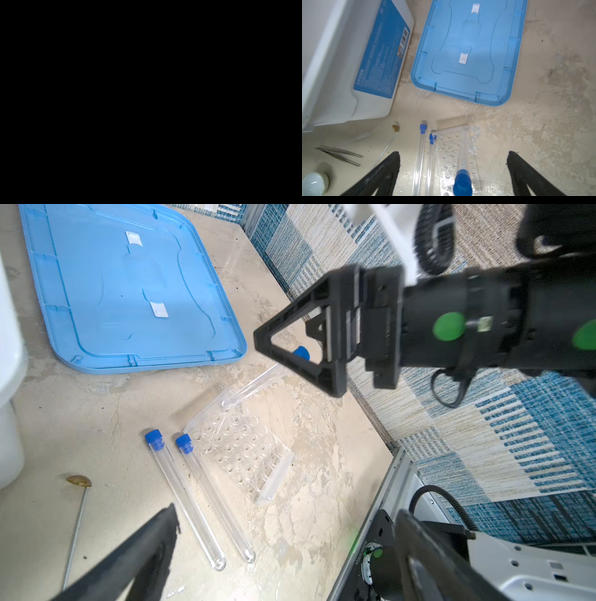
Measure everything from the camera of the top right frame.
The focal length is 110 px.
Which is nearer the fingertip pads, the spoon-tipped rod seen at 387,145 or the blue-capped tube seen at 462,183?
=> blue-capped tube
